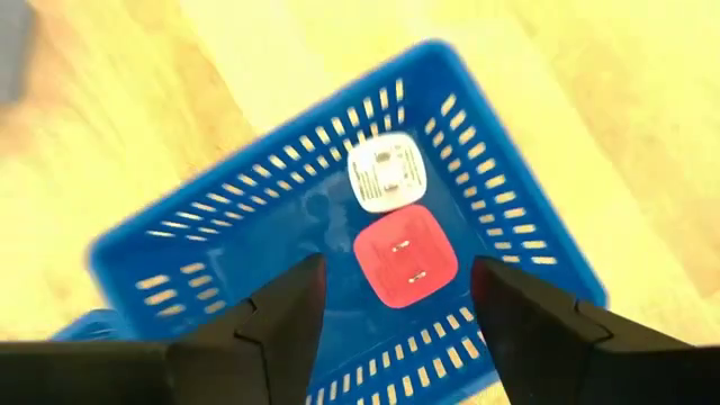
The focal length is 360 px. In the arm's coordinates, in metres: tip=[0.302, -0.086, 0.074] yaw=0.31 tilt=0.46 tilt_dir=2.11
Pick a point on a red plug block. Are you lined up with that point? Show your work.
Red plug block: at (406, 255)
Spot straight below the gripper: (397, 258)
Offset right in the picture ≈ 0.003 m
Offset up in the picture ≈ 0.000 m
Picture right, in the arm's axes = (cos(yaw), sin(yaw)) = (cos(0.31), sin(0.31)) = (0.952, 0.305)
Picture up, in the arm's axes = (-sin(yaw), cos(yaw)) = (-0.305, 0.952)
Move = offset right · picture right + offset up · picture up = 0.003 · (0.952, 0.305) + 0.000 · (-0.305, 0.952) = (0.003, 0.001) m
Target = tip + move = (0.302, -0.086) + (0.003, 0.001) = (0.305, -0.085) m
Length of the move = √(0.003² + 0.001²) = 0.003 m
Lined up (within 0.02 m)? 0.003 < 0.02, so yes
